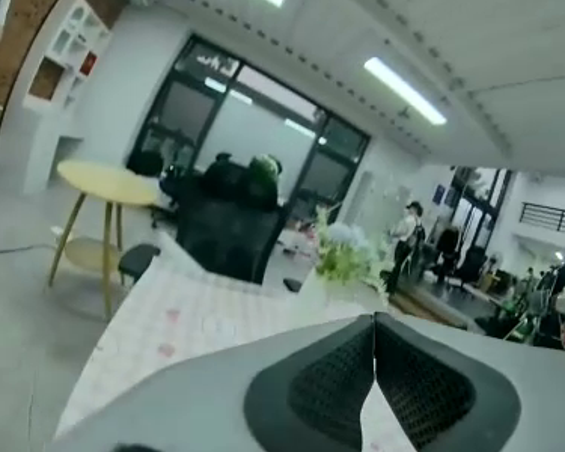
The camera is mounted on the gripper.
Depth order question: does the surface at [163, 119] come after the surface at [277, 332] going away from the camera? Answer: Yes
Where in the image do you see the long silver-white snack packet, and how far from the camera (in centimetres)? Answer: Not in this picture
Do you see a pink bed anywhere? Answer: No
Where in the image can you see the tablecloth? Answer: [171, 321]
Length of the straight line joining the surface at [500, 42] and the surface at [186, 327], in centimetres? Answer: 259.6
